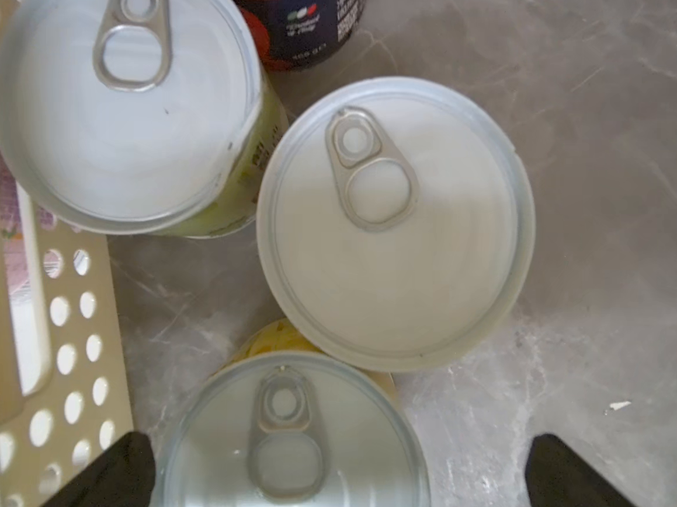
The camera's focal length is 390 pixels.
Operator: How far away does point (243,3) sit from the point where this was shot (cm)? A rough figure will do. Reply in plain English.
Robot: Point (243,3) is at a depth of 12 centimetres.
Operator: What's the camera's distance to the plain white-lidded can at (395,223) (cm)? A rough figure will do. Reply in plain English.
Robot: From where the picture was taken, the plain white-lidded can at (395,223) is about 11 centimetres away.
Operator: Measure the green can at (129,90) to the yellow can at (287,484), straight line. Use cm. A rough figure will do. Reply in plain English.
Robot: Between the green can at (129,90) and the yellow can at (287,484), the distance is 11 centimetres.
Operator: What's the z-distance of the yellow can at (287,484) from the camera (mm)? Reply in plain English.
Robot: The estimated depth of the yellow can at (287,484) from the camera is 109 millimetres.
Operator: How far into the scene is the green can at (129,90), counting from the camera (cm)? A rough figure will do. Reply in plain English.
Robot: From the lens, the green can at (129,90) is about 11 centimetres away.
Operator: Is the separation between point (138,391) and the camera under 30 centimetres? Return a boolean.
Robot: True
